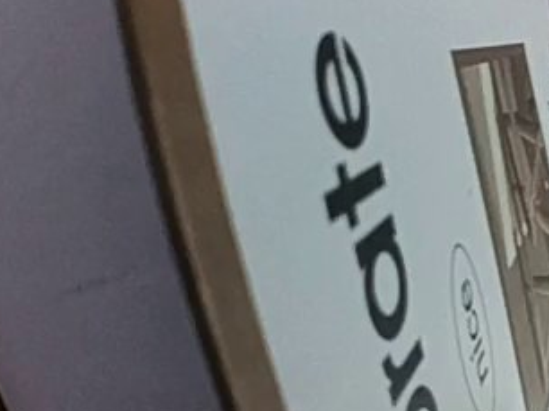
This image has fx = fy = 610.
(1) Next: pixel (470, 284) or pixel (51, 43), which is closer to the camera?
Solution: pixel (51, 43)
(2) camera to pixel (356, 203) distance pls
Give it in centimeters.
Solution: 6.3
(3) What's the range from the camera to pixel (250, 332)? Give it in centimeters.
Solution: 4.6
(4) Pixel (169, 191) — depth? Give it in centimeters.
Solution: 4.2
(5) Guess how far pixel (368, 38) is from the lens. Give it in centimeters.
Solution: 7.1
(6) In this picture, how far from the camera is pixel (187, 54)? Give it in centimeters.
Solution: 4.4
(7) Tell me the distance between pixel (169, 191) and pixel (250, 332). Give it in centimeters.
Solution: 1.2
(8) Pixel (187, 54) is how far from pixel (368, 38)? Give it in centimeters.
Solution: 3.3
